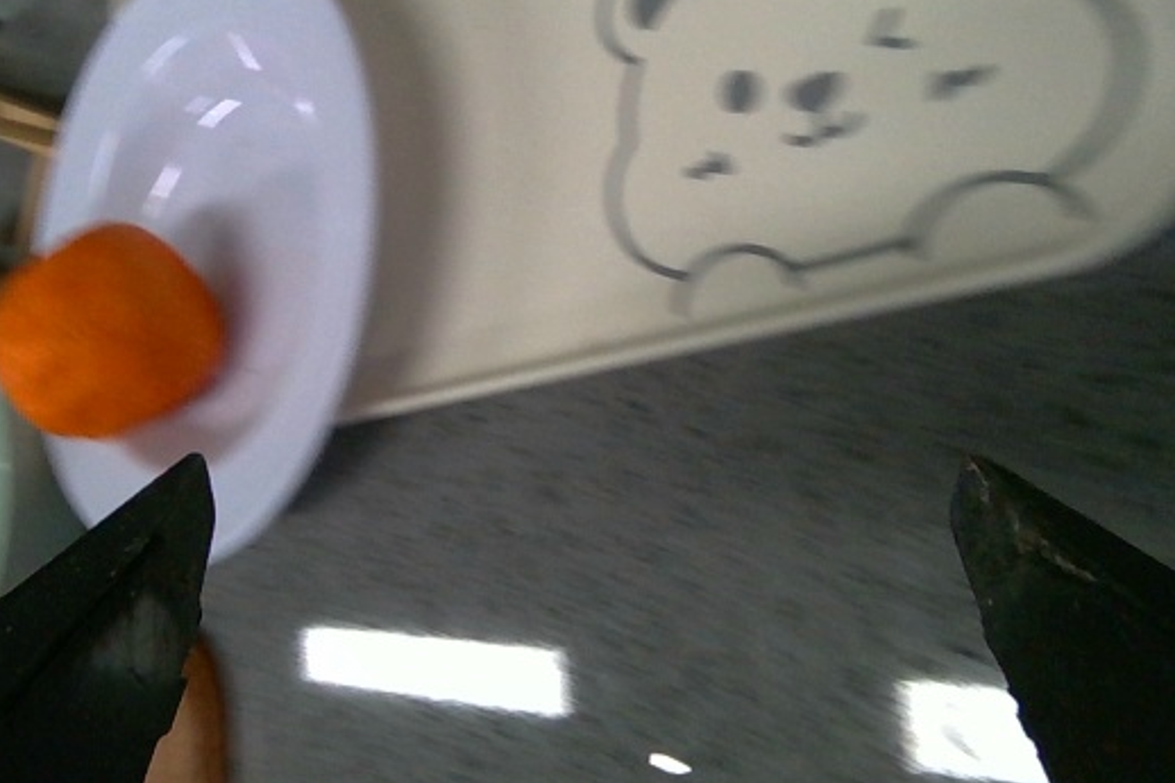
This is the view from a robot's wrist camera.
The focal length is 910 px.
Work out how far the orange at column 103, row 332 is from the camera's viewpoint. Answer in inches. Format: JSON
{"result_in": 11}
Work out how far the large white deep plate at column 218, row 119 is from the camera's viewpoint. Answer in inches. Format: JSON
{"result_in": 14}
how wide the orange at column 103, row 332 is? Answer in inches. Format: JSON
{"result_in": 3}
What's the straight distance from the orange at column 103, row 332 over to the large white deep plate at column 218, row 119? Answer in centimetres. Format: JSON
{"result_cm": 11}
